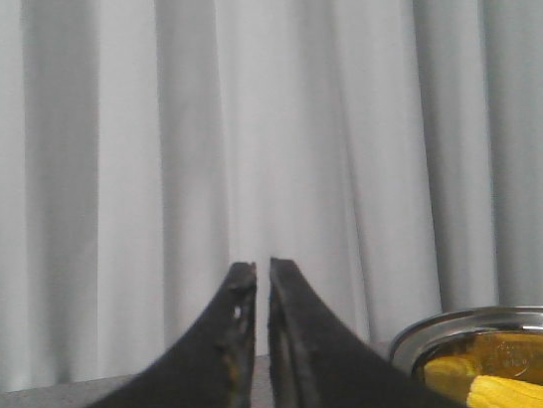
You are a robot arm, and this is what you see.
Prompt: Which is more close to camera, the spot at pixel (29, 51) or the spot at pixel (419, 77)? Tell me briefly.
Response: The spot at pixel (29, 51) sits closer.

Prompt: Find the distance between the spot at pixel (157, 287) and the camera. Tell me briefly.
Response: Roughly 67.2 centimeters from the viewpoint.

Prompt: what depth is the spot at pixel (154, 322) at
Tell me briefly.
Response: Around 67.8 centimeters.

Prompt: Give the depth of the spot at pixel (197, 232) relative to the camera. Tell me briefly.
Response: Maybe 69.3 centimeters.

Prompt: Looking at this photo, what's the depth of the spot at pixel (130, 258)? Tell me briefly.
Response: Roughly 66.3 centimeters.

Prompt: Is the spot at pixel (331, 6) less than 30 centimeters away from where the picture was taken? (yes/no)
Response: No.

